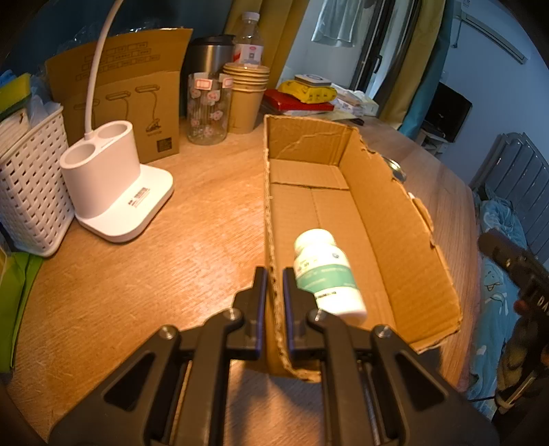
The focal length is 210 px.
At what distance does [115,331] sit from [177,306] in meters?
0.056

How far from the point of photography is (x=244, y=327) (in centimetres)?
7.4

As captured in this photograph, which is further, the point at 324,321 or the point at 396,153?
the point at 396,153

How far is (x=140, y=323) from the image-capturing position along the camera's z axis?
11.7 cm

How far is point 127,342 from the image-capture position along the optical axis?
0.342ft

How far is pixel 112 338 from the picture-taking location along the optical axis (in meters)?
0.101

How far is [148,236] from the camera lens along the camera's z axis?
0.168m

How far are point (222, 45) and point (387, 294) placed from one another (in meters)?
0.404

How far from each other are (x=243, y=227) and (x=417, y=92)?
4.050 feet

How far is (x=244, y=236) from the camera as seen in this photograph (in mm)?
193

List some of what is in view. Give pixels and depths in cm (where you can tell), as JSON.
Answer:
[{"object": "white woven basket", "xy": [30, 192]}, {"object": "white pill bottle", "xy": [327, 271], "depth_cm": 12.3}, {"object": "open cardboard box", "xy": [404, 219], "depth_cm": 15.8}, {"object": "wooden table", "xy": [191, 240], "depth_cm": 17.7}]

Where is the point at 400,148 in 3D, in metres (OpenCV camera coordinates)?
(0.343, -0.196, 0.466)

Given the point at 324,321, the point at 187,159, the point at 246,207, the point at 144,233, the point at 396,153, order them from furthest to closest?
the point at 396,153 → the point at 187,159 → the point at 246,207 → the point at 144,233 → the point at 324,321

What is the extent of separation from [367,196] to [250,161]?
0.160 metres

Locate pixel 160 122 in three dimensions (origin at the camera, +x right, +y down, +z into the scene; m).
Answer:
(-0.141, -0.124, 0.216)

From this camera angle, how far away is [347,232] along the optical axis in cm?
21.1

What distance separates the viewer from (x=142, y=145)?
0.218 metres

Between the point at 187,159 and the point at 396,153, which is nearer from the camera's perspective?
the point at 187,159
